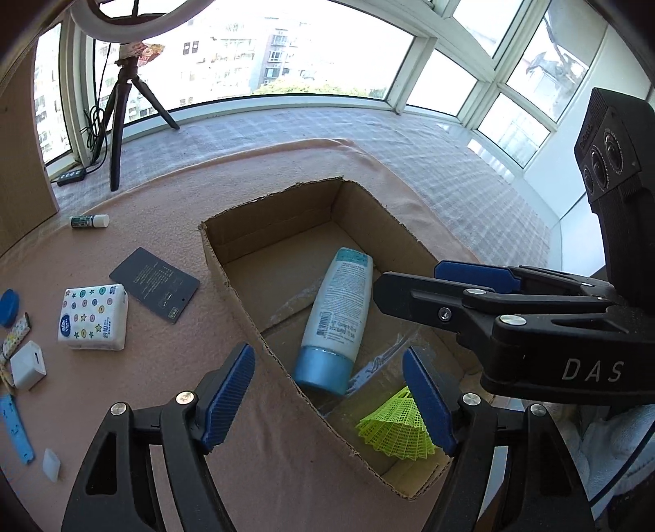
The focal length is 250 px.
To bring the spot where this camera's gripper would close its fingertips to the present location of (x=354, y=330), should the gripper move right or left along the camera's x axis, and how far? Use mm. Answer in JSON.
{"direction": "right", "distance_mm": 21}

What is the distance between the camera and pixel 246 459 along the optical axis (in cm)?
15.1

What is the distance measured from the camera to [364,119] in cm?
58.1

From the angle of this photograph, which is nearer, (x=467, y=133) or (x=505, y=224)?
(x=505, y=224)

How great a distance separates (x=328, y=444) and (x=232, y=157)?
0.385 meters

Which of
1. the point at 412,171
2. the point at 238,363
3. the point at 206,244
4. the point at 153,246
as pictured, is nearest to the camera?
the point at 238,363

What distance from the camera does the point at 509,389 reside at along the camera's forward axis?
4.8 centimetres

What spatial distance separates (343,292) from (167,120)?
43.4 centimetres

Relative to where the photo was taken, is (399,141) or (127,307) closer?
(127,307)

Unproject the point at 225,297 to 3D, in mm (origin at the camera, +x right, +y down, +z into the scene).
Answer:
(-85, 15, 195)

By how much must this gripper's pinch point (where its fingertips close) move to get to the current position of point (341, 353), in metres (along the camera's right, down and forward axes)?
(0.010, 0.021, 0.055)

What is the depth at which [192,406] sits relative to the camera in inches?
2.60

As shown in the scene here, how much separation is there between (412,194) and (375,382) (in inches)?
12.56

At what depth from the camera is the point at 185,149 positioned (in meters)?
0.326

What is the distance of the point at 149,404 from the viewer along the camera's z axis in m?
0.148

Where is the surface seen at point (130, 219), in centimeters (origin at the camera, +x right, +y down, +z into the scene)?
(-23.9, -7.2, 22.9)

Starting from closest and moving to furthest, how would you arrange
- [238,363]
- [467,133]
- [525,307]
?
[525,307], [238,363], [467,133]

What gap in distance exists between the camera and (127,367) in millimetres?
155

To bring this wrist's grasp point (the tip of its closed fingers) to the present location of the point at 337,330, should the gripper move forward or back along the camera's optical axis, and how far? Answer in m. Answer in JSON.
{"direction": "forward", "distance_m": 0.065}

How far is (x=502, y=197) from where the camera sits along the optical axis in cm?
61.3

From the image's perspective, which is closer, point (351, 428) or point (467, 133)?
point (351, 428)

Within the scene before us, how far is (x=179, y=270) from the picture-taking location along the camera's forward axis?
218 mm

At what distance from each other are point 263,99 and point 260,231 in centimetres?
44.3

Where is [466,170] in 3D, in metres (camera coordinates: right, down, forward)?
(0.402, -0.318, 0.609)

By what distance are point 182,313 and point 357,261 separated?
0.578 feet

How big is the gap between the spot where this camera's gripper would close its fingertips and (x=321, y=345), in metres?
0.059

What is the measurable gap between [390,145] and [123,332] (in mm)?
605
